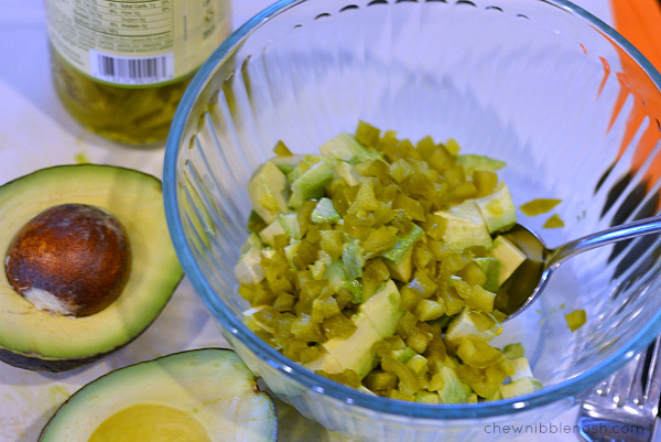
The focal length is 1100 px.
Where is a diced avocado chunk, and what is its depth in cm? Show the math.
Pixel: (367, 332)
Endpoints: (326, 370), (397, 289)
Size in pixels = sqrt((397 - 326)**2 + (370 - 289)**2) = 108 px
True size ~ 3.0 cm
Distance from the camera = focal length * true size / size in pixels = 1100 * 3.0 / 108 = 30.6 cm
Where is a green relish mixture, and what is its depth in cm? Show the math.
Pixel: (385, 268)
Endpoints: (259, 169), (539, 387)
Size in pixels = sqrt((539 - 259)**2 + (387 - 169)**2) = 355 px
True size ~ 10.2 cm
Distance from the camera = focal length * true size / size in pixels = 1100 * 10.2 / 355 = 31.6 cm
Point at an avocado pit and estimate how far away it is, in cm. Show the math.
Pixel: (69, 260)
Endpoints: (6, 270), (130, 250)
Size in pixels = sqrt((130 - 6)**2 + (270 - 250)**2) = 126 px
True size ~ 3.6 cm
Distance from the camera = focal length * true size / size in pixels = 1100 * 3.6 / 126 = 31.4 cm
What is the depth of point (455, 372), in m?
0.313
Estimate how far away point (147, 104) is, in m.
0.367
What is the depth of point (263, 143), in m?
0.363
